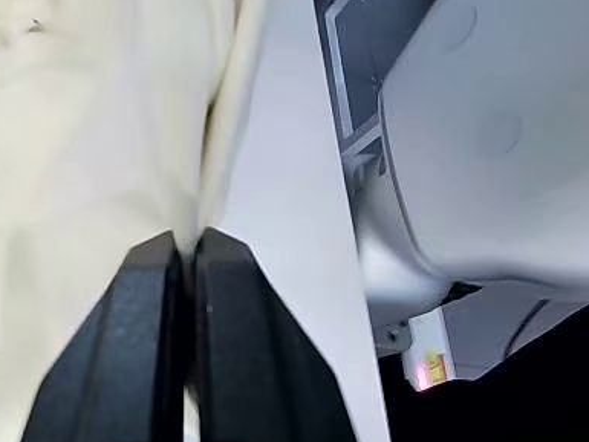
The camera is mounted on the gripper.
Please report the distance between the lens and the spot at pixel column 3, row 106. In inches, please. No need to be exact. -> 8 inches.
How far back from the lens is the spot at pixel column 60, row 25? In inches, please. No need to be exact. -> 9 inches.
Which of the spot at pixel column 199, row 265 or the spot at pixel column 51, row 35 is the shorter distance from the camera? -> The spot at pixel column 199, row 265.
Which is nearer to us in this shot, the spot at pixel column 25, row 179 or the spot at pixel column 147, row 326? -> The spot at pixel column 147, row 326.
